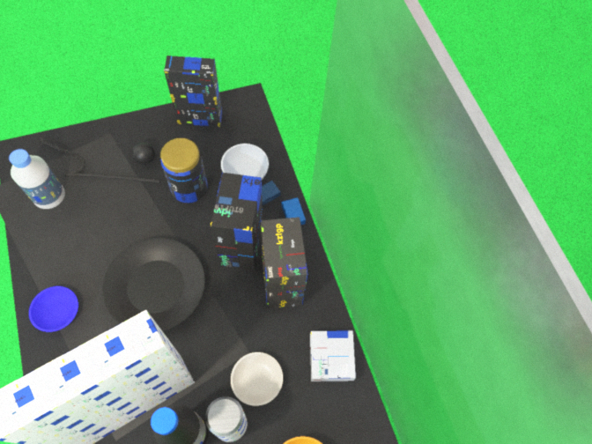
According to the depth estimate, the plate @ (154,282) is 965 millimetres from the camera.
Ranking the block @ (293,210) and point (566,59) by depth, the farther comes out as point (566,59).
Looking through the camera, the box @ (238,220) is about 838 millimetres away.
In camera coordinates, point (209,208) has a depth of 1038 millimetres.
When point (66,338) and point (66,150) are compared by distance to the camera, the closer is point (66,338).
